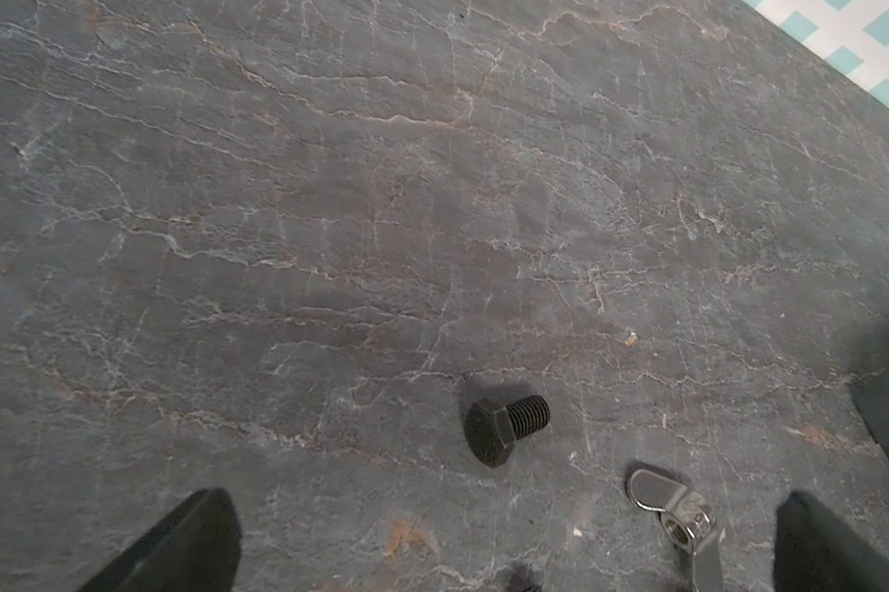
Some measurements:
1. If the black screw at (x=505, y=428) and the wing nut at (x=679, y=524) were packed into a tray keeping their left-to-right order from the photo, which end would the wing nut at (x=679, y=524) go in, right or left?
right
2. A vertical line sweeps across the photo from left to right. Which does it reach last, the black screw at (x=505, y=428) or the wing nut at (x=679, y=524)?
the wing nut
